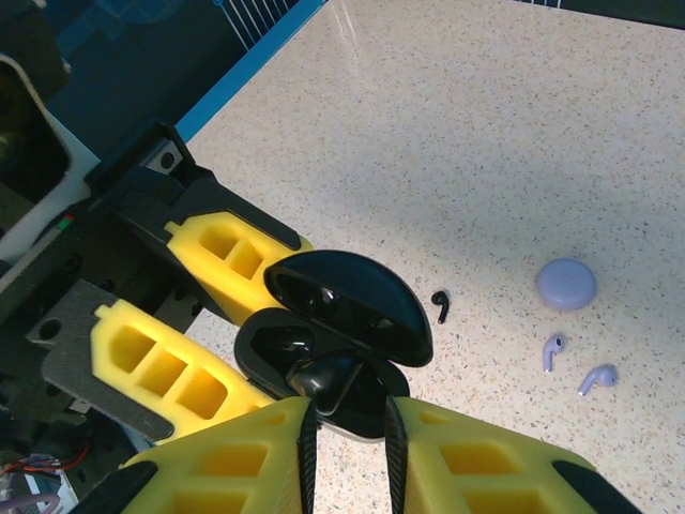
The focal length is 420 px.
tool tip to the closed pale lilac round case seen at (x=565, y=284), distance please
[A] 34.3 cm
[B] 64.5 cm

A

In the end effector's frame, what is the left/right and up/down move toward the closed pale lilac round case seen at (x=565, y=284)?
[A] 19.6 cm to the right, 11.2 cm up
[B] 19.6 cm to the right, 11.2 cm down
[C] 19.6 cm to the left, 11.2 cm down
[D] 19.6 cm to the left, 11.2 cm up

B

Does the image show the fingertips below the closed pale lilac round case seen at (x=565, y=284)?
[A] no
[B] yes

B

